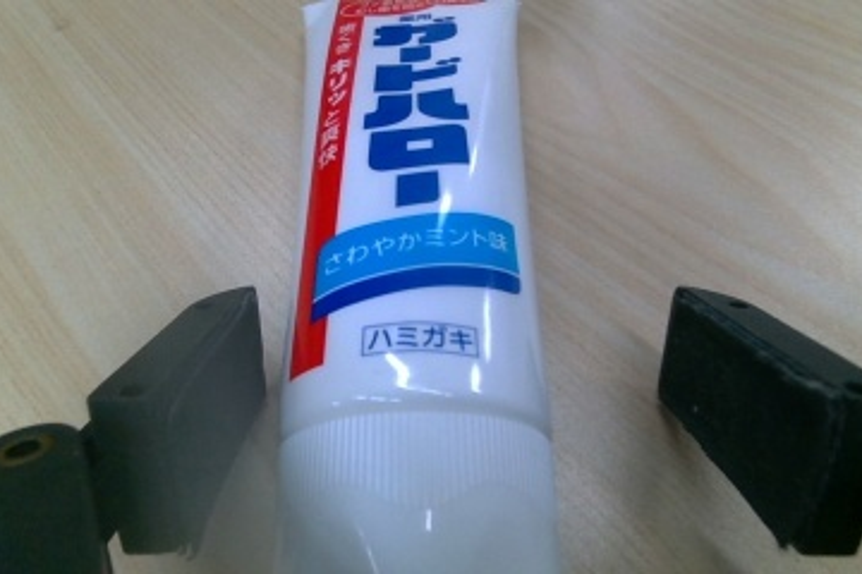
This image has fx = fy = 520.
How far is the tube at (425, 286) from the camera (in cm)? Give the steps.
Physical size ≈ 3.5 cm
Opposite edges: (300, 286), (532, 286)
Size in pixels = 532 - 300 = 232 px
Distance = focal length * physical size / size in pixels = 520 * 3.5 / 232 = 7.8 cm
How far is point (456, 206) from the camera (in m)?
0.081
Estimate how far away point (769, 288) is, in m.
0.114
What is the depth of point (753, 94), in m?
0.143
